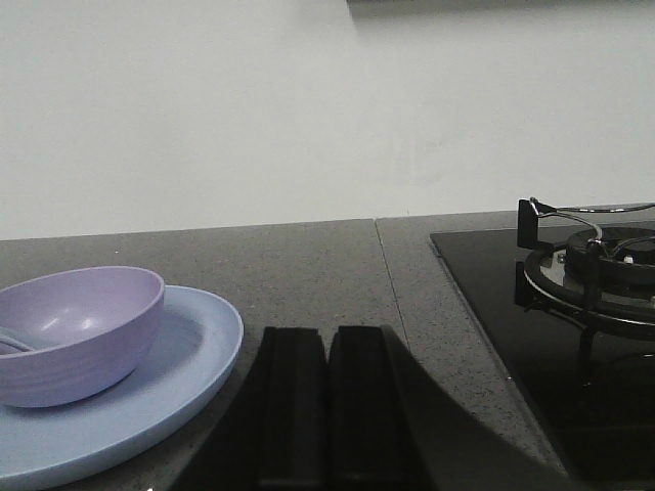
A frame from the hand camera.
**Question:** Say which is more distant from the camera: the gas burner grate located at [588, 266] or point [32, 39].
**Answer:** point [32, 39]

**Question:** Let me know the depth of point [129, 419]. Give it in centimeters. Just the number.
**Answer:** 29.5

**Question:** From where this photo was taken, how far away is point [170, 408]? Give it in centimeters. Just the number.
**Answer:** 30.3

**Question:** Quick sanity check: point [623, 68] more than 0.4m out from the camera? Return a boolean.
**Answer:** True

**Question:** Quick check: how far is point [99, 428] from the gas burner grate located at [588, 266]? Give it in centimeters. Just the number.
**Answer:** 36.5

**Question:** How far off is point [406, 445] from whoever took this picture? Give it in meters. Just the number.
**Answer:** 0.074

